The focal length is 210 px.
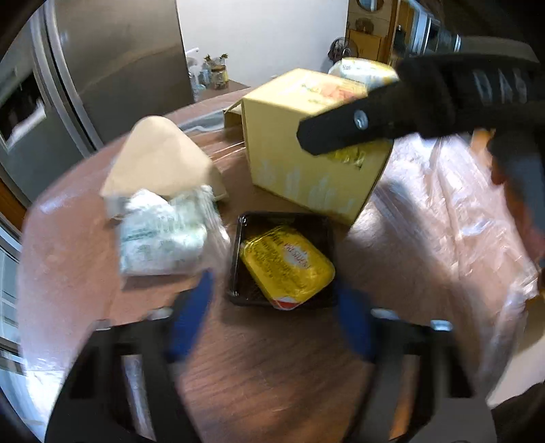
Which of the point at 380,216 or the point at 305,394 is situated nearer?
the point at 305,394

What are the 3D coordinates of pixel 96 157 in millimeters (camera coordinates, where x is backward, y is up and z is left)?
(-207, 92, 243)

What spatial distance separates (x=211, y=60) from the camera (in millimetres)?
1107

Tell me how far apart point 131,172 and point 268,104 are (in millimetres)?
110

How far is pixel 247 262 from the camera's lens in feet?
0.372

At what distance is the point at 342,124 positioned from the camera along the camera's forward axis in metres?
0.068

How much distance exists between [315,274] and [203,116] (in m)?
0.232

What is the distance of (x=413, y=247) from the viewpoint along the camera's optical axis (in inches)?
5.22

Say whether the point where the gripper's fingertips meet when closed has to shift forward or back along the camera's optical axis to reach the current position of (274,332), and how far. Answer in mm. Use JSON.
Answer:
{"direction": "back", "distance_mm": 23}

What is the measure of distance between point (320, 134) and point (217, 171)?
9.2 cm

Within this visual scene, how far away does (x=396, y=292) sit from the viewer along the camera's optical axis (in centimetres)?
11.6

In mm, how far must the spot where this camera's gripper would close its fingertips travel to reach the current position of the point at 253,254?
25

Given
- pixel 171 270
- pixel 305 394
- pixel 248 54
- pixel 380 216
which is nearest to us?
pixel 305 394

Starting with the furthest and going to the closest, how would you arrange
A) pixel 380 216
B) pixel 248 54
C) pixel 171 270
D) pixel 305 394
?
1. pixel 248 54
2. pixel 380 216
3. pixel 171 270
4. pixel 305 394

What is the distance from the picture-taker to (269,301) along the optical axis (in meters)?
0.102

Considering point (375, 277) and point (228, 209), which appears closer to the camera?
point (375, 277)

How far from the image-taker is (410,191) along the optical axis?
16.3 centimetres

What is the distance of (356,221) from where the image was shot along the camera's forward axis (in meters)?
0.146

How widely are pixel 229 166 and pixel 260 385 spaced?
16.8cm

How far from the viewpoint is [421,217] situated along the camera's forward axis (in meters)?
0.147

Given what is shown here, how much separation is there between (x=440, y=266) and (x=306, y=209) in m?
0.121

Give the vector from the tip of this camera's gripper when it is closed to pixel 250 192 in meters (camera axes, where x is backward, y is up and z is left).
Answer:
(-0.031, 0.058, 0.015)

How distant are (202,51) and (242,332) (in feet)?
5.445

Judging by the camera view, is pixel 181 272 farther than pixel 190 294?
Yes

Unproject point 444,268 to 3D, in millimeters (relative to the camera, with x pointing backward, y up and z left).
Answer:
(-121, -36, -139)

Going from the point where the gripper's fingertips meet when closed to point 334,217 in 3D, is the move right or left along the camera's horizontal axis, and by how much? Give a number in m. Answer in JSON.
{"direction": "right", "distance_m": 0.046}

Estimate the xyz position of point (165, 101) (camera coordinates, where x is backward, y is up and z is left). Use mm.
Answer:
(-652, 483, 415)
